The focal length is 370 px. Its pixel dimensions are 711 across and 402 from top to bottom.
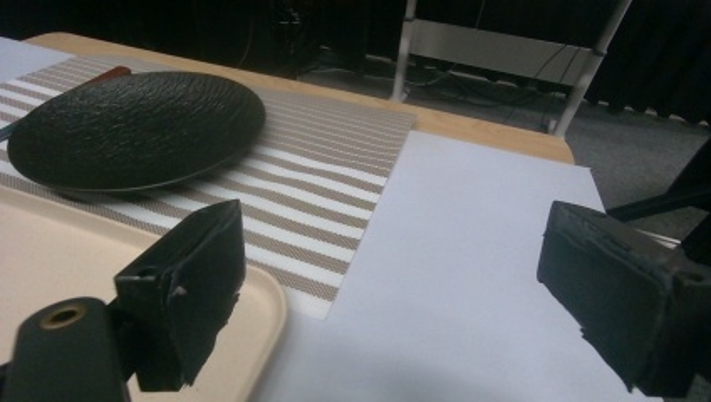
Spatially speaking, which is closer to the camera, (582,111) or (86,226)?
(86,226)

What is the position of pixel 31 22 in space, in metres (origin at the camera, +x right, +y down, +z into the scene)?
(-1.043, -0.574, 1.170)

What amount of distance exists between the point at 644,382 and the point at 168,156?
0.336 m

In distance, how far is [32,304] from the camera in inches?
8.38

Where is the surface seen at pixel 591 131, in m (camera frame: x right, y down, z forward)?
(1.129, -0.331, 1.730)

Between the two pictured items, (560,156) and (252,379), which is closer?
(252,379)

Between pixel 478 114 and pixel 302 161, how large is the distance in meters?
1.611

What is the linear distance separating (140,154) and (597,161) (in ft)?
5.676

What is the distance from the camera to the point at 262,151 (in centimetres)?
34.7

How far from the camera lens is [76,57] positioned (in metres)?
0.477

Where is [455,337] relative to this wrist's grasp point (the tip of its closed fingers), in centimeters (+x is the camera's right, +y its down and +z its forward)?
(5.2, 7.6, 10.6)

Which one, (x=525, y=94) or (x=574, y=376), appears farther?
(x=525, y=94)

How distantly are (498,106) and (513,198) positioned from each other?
171.5 centimetres

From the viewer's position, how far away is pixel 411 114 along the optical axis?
44.3cm

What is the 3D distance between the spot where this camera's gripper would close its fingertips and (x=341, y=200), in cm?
19.2

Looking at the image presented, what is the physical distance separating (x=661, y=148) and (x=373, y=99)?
180.8cm

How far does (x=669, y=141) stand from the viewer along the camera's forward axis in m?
1.705

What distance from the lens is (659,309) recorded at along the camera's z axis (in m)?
0.060

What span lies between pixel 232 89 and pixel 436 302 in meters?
0.306

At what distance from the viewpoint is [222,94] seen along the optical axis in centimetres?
38.9

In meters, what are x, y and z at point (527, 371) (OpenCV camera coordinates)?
(0.098, 0.097, 0.206)

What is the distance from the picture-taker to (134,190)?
261mm

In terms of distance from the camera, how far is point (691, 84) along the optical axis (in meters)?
1.734

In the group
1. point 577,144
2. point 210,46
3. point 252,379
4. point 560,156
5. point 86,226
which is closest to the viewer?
point 252,379

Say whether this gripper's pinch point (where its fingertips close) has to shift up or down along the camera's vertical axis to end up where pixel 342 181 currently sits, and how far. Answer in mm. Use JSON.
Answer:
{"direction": "up", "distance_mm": 23}

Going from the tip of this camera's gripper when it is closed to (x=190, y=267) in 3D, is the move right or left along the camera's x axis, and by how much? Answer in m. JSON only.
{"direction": "left", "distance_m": 0.039}

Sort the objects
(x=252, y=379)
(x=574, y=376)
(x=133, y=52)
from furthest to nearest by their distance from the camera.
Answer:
(x=133, y=52) → (x=574, y=376) → (x=252, y=379)
